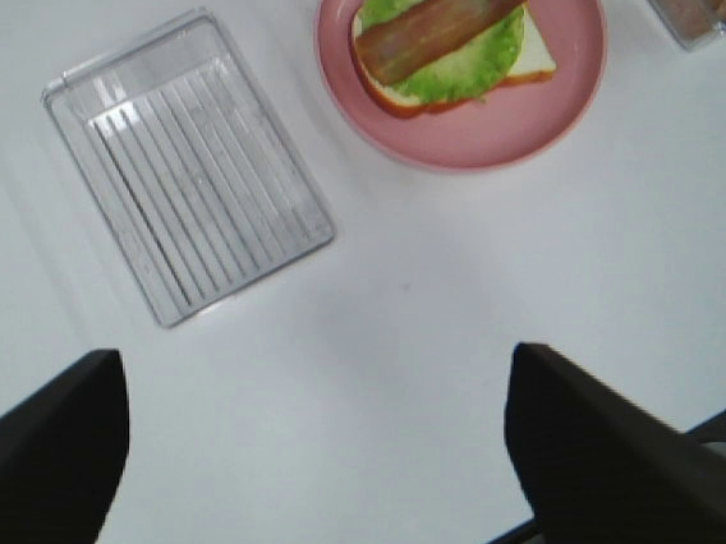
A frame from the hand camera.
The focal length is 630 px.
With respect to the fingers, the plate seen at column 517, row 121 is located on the right.
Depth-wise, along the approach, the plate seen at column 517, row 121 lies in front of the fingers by 14.2 inches.
